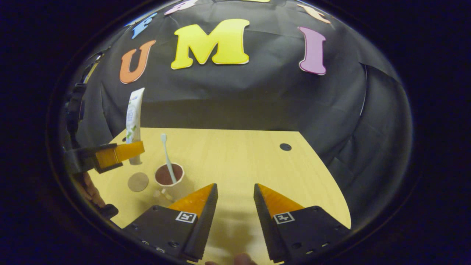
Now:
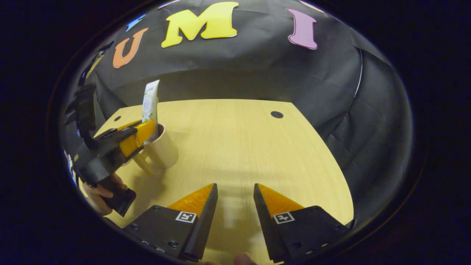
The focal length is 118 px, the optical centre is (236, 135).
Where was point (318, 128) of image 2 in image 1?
[322, 155]
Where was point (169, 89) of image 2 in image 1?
[181, 117]
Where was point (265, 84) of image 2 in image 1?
[274, 115]
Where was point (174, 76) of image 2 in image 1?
[185, 104]
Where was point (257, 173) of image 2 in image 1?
hidden
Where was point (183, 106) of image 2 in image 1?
[194, 135]
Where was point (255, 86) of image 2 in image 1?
[265, 117]
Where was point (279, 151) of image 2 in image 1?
[288, 184]
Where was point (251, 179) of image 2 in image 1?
hidden
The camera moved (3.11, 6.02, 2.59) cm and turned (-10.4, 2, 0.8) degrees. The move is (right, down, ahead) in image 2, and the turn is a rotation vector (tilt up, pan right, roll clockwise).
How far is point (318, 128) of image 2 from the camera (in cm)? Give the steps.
In image 1: (322, 155)
Lens distortion: too large to triangulate
Estimated depth ~ 65.2 cm
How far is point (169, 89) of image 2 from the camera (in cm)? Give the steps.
In image 1: (181, 117)
Lens distortion: too large to triangulate
Estimated depth ~ 49.8 cm
